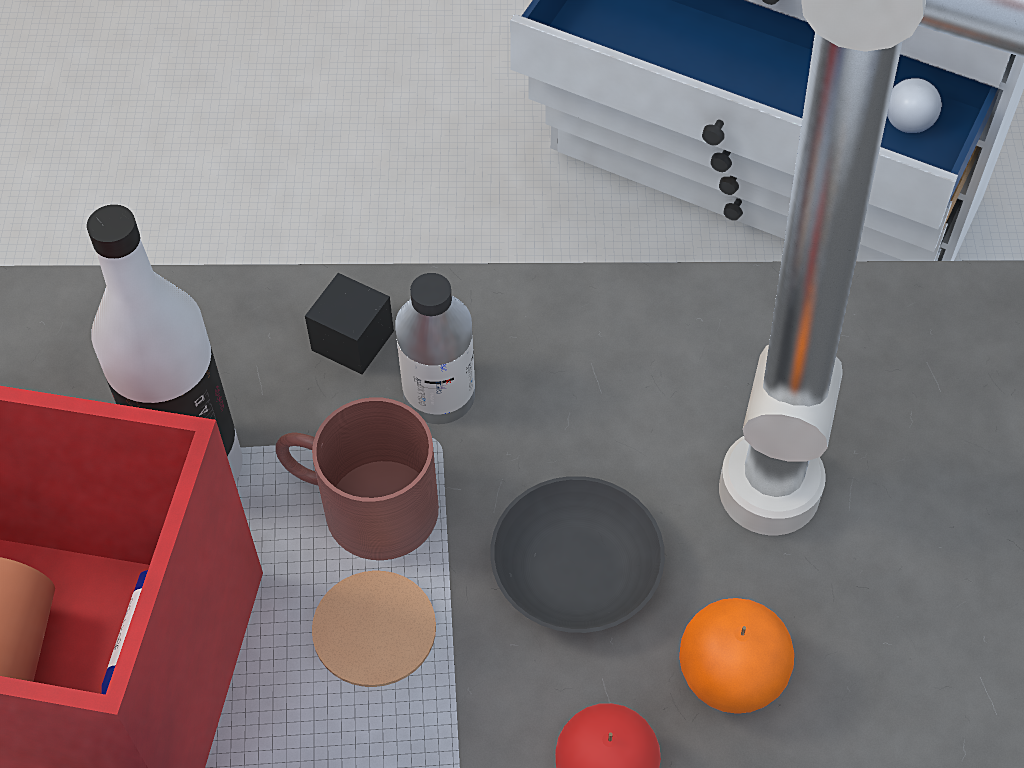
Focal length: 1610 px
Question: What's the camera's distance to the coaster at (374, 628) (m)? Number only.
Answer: 1.18

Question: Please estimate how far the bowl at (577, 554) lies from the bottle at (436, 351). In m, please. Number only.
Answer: 0.19

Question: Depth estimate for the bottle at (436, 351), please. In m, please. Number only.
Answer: 1.19

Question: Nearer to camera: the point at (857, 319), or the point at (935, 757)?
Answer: point at (935, 757)

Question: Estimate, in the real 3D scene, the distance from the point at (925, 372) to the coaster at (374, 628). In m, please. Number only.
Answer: 0.49

